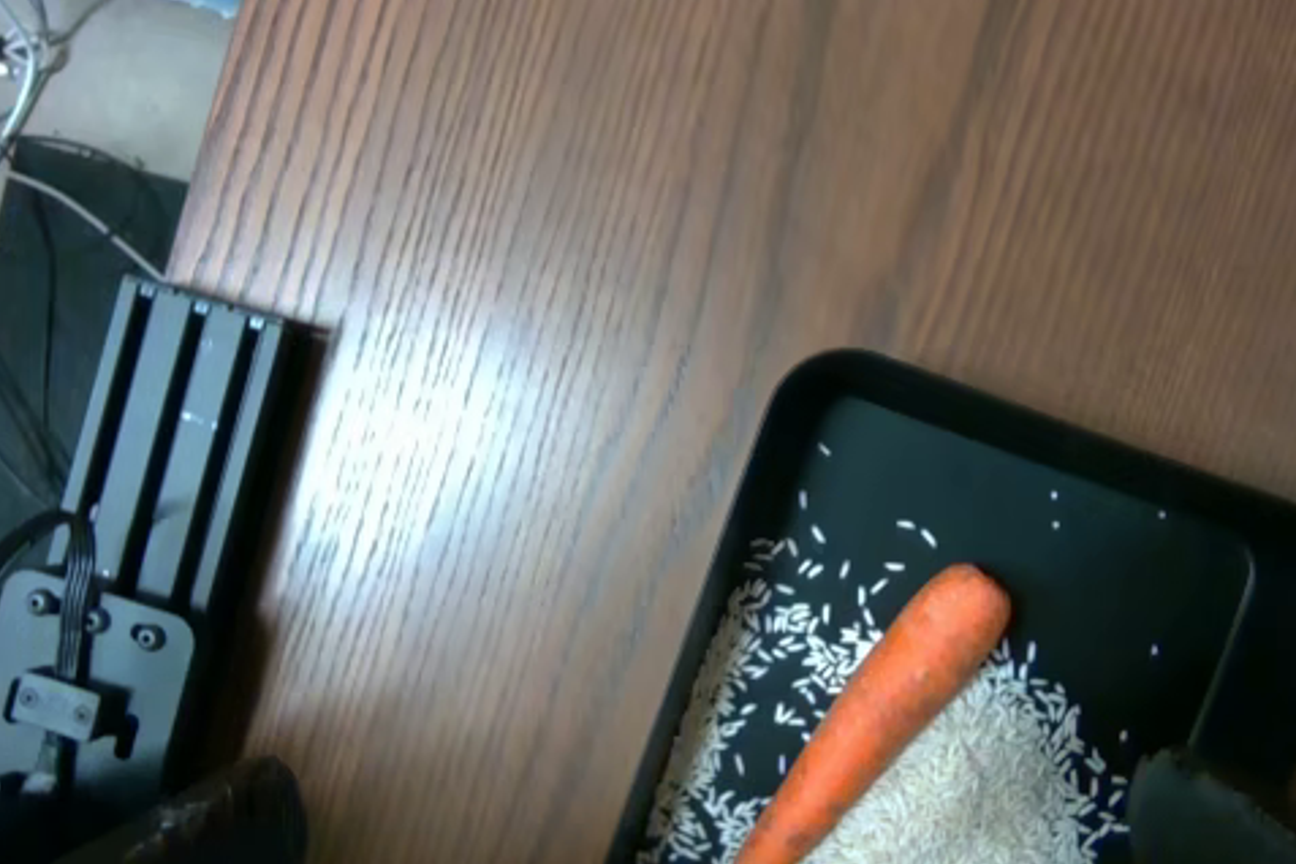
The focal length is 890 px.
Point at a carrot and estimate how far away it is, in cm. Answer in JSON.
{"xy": [914, 675], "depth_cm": 28.0}
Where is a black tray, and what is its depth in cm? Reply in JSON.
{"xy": [1185, 582], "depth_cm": 29.8}
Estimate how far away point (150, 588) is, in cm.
29.5
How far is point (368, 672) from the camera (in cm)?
31.7
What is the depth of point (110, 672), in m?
0.290
